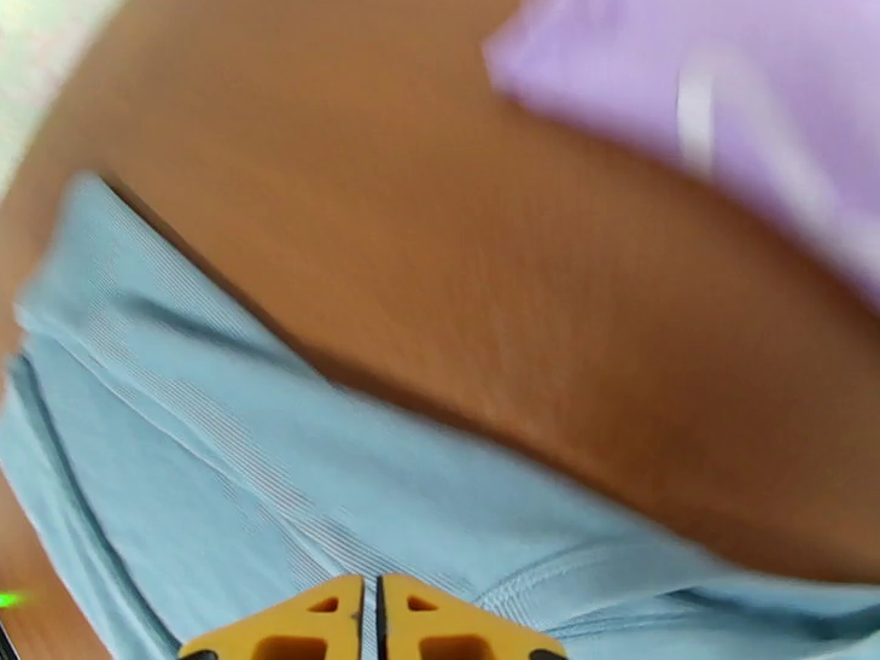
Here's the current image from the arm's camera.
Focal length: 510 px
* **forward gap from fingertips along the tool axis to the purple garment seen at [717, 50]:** 0.083 meters
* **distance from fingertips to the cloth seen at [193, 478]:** 0.139 meters
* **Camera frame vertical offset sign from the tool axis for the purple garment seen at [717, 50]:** up
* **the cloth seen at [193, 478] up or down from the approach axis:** down
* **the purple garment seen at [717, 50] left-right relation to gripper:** right
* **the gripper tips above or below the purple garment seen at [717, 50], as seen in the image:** below
